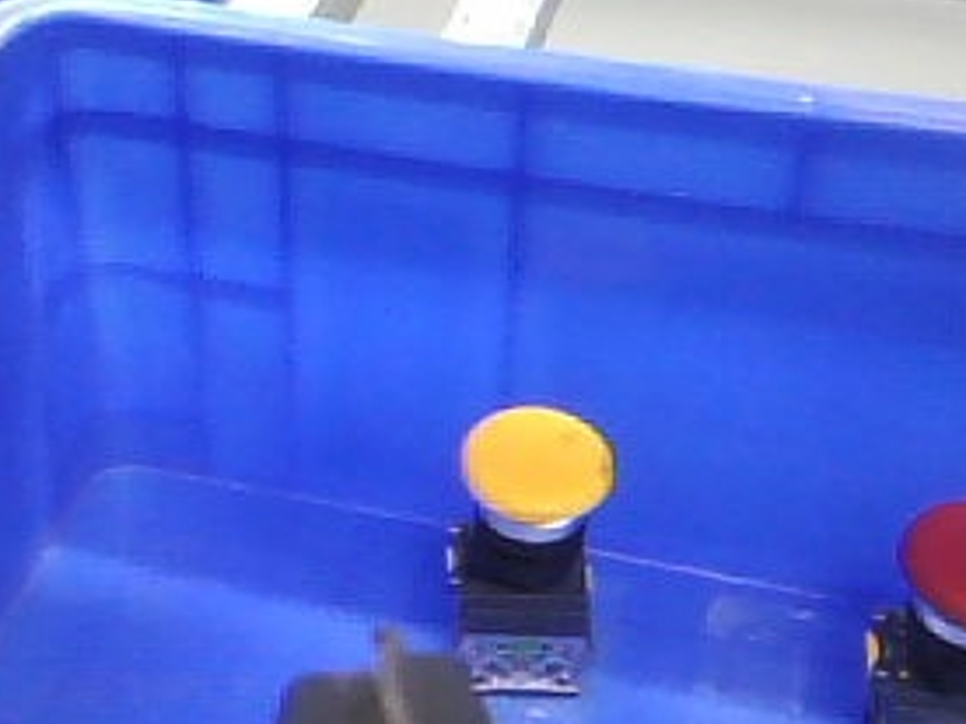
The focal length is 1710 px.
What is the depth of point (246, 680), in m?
0.455
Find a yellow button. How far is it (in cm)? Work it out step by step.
Pixel: (540, 466)
Endpoints: (463, 465), (614, 465)
Span in pixels = 614 − 463 = 151 px
Real span ≈ 3.6 cm
Distance = focal length × real span / span in pixels = 1710 × 3.6 / 151 = 40.8 cm
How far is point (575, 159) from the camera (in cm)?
41.3
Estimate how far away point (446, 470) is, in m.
0.485
